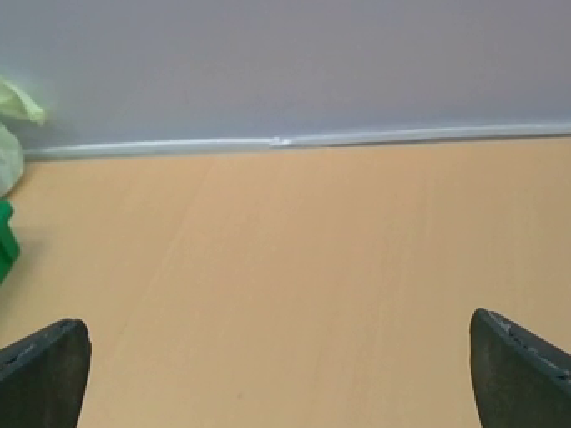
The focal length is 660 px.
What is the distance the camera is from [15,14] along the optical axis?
838mm

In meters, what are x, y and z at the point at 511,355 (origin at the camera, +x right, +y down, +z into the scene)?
(0.041, 0.026, 0.118)

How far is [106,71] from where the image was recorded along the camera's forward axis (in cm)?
85.5

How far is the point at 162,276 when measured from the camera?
65.5 cm

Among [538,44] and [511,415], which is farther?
[538,44]

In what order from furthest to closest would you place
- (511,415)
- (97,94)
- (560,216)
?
(97,94) > (560,216) > (511,415)

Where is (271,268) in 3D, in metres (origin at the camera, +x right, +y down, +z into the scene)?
(-0.013, 0.052, 0.632)

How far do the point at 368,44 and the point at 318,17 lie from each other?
0.062 m

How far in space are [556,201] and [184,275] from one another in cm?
36.7

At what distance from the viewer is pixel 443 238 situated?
2.022ft

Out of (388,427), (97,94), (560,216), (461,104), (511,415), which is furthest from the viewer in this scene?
(97,94)

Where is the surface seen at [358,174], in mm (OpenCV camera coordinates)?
(80, -42, 729)

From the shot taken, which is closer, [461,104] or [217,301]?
[217,301]

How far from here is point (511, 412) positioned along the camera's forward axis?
118mm

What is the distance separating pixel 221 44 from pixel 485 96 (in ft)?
1.015

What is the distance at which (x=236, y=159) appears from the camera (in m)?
0.807

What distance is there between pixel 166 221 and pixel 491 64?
0.392 m

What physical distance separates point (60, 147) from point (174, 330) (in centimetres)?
44.3

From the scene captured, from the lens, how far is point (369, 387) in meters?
0.498

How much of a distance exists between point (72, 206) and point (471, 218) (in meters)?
0.463

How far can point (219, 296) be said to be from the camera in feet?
2.014

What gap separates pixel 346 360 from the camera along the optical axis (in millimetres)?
524

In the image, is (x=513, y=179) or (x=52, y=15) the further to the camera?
(x=52, y=15)
